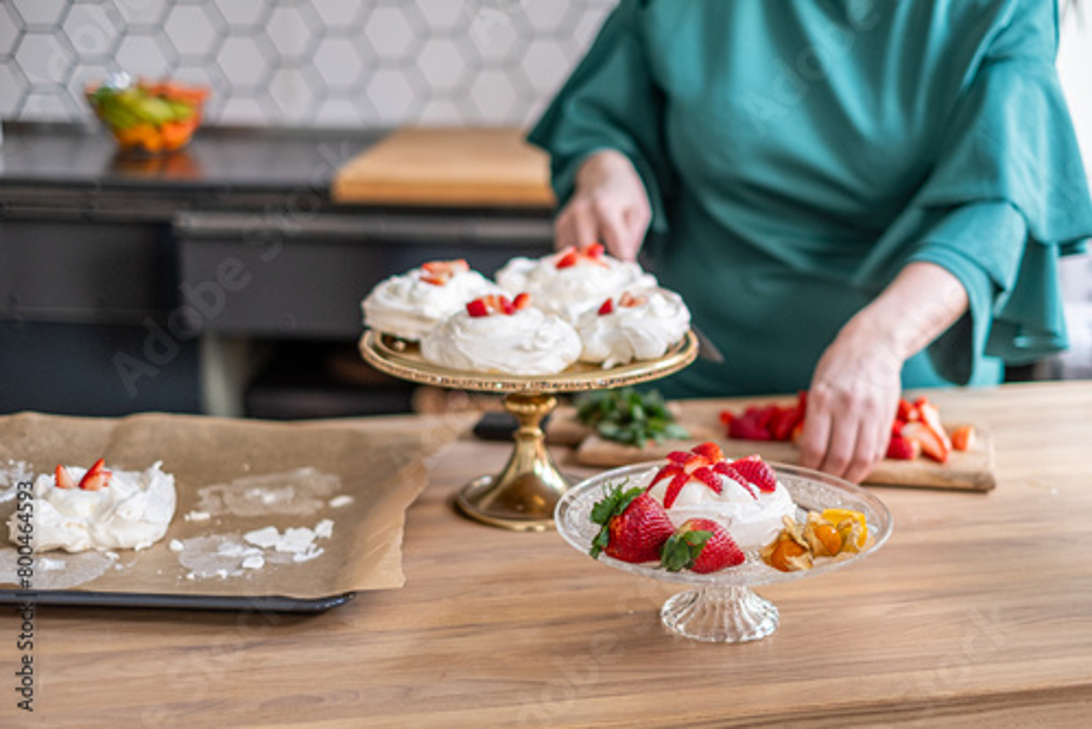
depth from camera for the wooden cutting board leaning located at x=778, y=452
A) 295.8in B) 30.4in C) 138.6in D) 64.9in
D
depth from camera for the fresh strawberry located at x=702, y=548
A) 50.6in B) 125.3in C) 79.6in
A
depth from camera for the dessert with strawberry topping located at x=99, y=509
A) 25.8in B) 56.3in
B
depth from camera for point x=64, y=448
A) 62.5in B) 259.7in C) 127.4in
A
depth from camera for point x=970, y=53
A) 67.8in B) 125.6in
A
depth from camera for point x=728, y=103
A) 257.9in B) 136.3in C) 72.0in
C
